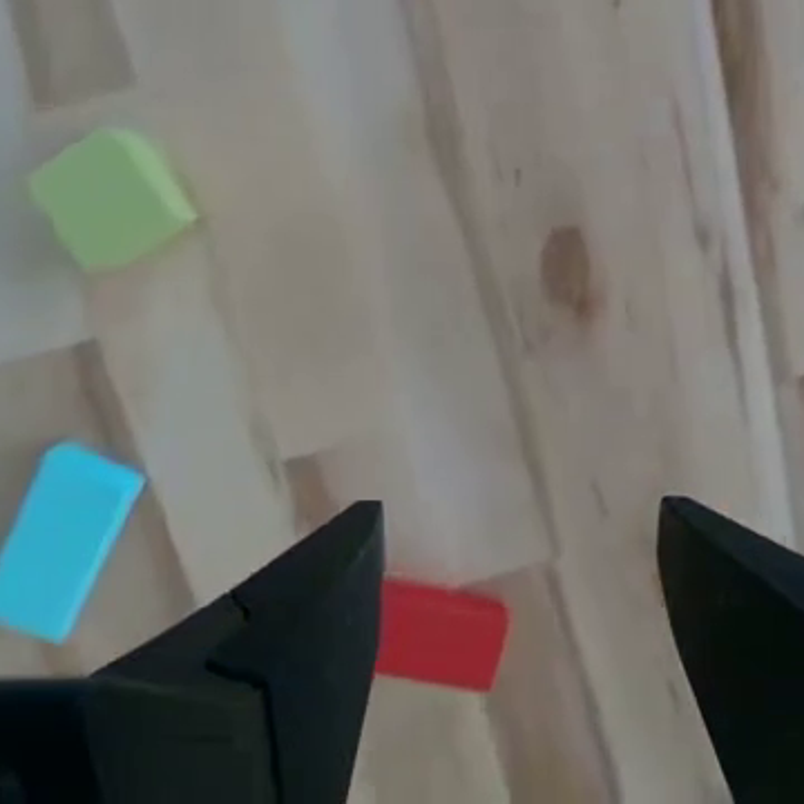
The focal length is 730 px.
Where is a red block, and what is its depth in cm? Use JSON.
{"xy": [445, 637], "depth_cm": 25.6}
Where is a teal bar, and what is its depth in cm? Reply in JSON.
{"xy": [61, 537], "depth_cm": 23.4}
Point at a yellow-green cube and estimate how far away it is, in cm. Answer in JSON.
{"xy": [115, 199], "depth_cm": 20.0}
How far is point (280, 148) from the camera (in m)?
0.227
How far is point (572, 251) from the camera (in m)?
0.244
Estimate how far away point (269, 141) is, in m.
0.226
